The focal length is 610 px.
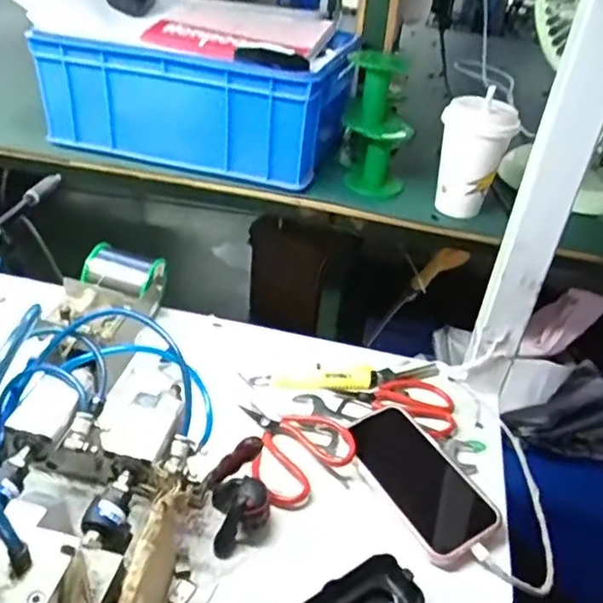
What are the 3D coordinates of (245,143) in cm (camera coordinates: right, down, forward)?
(-6.2, -17.5, 67.9)

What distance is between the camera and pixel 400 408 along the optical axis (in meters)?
0.612

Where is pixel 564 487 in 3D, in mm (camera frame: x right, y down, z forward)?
(432, 306, 1008)

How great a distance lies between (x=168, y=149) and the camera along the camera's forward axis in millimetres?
751

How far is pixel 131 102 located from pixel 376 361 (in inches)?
15.94

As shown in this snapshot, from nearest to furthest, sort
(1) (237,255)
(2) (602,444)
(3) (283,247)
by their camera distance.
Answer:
(2) (602,444)
(3) (283,247)
(1) (237,255)

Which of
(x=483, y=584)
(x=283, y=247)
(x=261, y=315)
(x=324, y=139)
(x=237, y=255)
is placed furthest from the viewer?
(x=237, y=255)

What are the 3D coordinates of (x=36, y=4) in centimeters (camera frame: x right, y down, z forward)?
(-29.4, -32.9, 68.0)

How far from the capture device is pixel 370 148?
69.8 cm

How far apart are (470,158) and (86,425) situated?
0.448 meters

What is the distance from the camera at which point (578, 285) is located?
0.849m

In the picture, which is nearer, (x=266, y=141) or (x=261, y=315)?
(x=266, y=141)

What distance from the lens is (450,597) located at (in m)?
0.467

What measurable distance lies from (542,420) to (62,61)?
830 mm

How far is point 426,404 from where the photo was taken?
0.624 meters

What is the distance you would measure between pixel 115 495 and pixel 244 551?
0.133m

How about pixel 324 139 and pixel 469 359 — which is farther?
pixel 324 139

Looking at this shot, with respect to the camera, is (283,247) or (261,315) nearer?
(283,247)

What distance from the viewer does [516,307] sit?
0.583m

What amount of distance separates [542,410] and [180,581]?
2.178 feet

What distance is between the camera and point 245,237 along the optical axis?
200.7cm

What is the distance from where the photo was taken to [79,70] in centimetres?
67.0

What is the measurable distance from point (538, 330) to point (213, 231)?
1.307 meters
